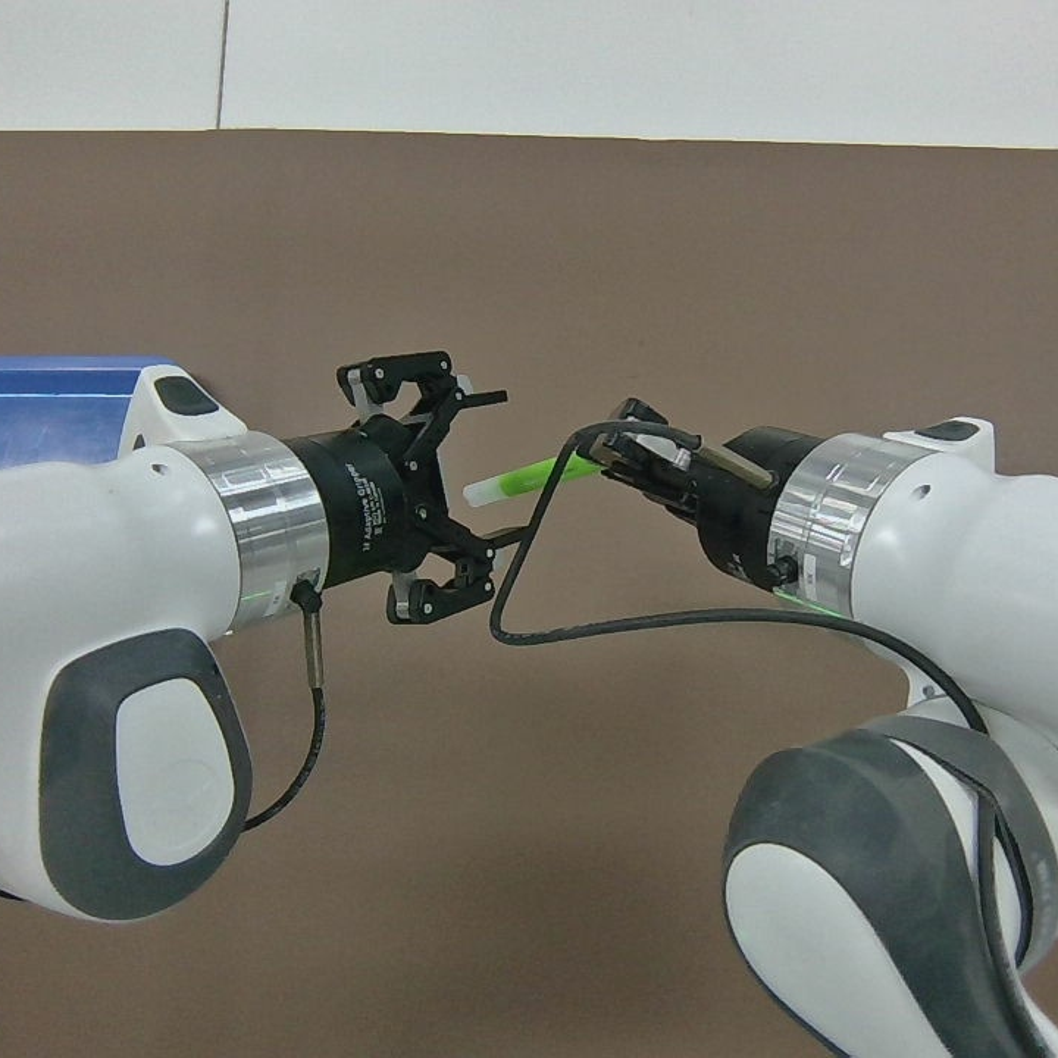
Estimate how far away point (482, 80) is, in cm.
93.7
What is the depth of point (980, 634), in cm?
35.2
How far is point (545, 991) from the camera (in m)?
0.825
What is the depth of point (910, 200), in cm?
93.0
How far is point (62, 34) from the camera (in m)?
0.944
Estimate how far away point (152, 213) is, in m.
0.921
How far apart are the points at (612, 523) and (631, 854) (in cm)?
28.1
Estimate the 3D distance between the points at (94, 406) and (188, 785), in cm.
62.4
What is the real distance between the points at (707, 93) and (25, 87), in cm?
63.6
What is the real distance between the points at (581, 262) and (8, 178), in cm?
53.4
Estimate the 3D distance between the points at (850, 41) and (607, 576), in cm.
55.6
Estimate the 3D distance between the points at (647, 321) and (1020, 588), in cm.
61.8
